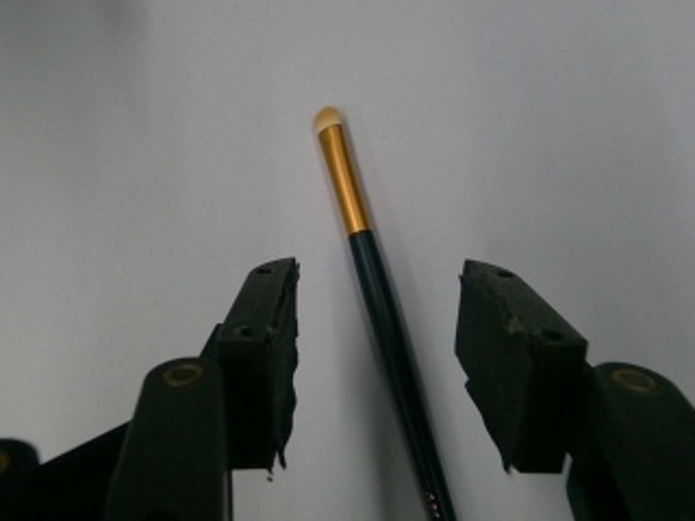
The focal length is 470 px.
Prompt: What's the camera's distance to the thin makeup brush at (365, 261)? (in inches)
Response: I'd estimate 5.4 inches.

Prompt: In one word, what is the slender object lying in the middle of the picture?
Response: Brush

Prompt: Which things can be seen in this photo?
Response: A makeup brush and the two dark fingers of a gripper are in view on a plain pale surface.

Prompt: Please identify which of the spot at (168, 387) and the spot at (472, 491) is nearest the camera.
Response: Going with the spot at (168, 387).

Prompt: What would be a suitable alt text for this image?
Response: A dark-handled makeup brush with a gold ferrule lies on a pale surface between two black gripper fingers.

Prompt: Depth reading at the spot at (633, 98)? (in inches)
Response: The camera is 6.0 inches from the spot at (633, 98).

